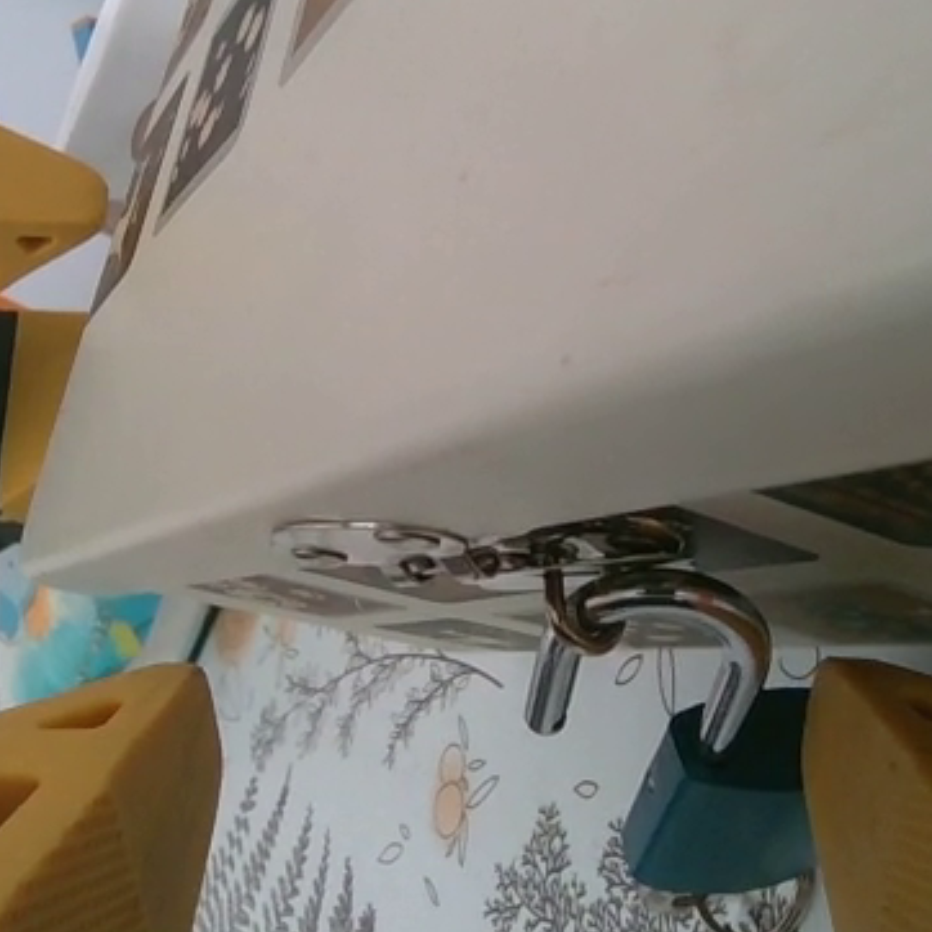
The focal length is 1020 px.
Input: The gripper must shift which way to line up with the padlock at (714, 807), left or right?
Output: Right
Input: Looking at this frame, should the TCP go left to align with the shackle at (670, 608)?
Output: No
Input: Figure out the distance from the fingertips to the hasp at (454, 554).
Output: 2.0 cm
